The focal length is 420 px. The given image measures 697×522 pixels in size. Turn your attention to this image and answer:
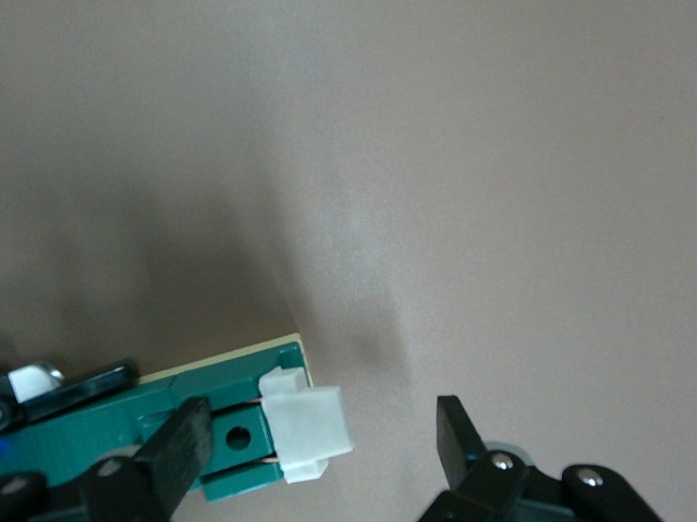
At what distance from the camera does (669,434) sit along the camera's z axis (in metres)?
0.24

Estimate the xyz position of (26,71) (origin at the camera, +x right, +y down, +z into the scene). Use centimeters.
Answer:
(-13.7, -8.1, 17.7)

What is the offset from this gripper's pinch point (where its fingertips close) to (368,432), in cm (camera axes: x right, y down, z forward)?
(1.9, 2.4, 4.3)

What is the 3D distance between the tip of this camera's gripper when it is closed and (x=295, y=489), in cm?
6.5

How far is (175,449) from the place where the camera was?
12.2cm

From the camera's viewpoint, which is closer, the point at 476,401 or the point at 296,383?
the point at 296,383

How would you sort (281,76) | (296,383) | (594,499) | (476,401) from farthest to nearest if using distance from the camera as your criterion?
(476,401) → (281,76) → (296,383) → (594,499)

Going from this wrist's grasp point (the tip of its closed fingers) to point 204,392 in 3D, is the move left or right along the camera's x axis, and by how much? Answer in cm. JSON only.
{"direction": "left", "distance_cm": 4.2}

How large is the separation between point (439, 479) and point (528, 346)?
0.271 feet

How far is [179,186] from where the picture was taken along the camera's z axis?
18.8cm

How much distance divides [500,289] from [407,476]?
106mm

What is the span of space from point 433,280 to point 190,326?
11.8 cm

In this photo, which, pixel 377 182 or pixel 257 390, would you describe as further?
pixel 377 182

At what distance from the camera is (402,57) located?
0.20 metres

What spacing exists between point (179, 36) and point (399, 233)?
0.440 ft

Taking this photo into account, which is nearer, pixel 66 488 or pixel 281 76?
pixel 66 488

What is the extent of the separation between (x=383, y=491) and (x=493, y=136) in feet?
0.61

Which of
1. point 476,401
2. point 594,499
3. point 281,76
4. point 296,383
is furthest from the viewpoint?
point 476,401

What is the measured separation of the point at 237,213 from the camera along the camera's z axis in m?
0.19

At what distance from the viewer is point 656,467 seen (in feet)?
0.77

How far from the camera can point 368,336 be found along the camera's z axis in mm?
205

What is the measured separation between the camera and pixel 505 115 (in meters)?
0.21

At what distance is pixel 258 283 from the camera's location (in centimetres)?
19.6

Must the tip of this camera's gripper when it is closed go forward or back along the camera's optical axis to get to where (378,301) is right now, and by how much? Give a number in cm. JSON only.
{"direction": "forward", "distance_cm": 4.2}

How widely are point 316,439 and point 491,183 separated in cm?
14.8

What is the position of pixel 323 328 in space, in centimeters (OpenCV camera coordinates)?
(-1.3, 3.2, 20.2)

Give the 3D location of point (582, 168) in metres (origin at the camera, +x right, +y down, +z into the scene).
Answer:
(0.122, -0.050, 0.222)
